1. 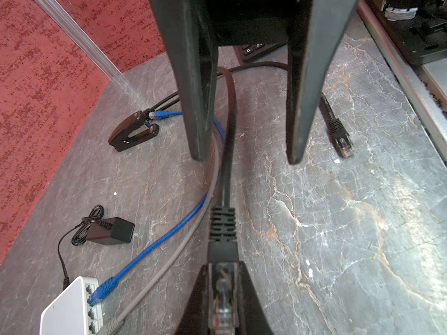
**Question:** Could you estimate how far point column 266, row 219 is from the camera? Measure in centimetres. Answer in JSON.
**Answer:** {"estimate_cm": 20.2}

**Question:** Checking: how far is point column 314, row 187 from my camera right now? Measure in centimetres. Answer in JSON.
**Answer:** {"estimate_cm": 19.8}

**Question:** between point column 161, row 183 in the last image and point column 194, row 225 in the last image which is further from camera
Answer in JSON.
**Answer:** {"estimate": "point column 161, row 183 in the last image"}

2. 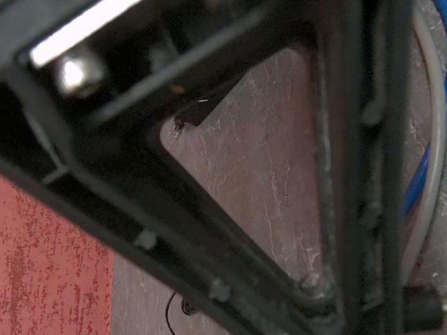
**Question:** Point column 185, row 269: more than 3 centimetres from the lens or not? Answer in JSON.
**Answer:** {"estimate": true}

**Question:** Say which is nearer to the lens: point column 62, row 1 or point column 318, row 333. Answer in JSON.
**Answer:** {"estimate": "point column 62, row 1"}

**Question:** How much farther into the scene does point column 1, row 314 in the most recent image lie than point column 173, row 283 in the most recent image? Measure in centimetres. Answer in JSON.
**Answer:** {"estimate_cm": 44.8}

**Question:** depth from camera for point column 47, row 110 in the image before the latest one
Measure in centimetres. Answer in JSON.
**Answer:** {"estimate_cm": 51.5}

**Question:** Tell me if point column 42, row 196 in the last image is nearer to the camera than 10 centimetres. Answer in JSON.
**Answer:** {"estimate": true}

